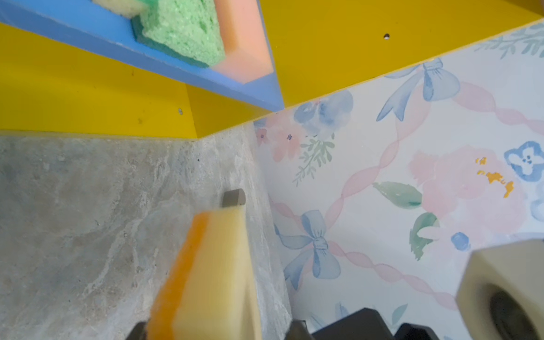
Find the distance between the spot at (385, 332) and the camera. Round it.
17 cm

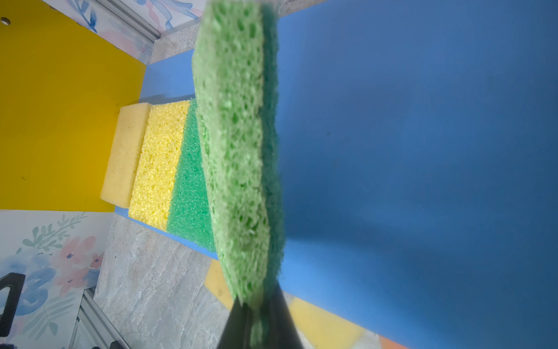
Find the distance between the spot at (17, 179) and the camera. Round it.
19 cm

